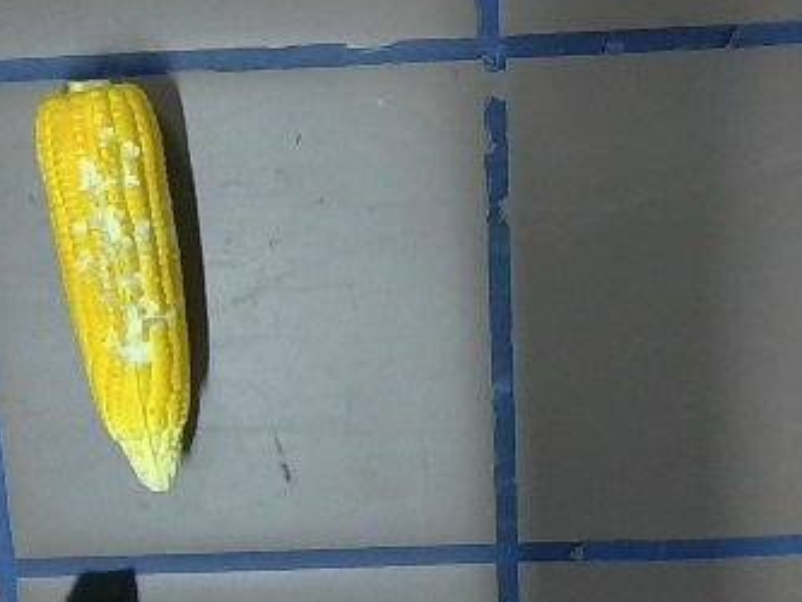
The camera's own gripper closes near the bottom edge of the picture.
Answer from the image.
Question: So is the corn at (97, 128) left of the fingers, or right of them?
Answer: left

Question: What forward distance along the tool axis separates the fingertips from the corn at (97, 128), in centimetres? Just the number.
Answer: 29.0

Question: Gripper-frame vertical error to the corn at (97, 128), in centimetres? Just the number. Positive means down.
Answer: -5.0

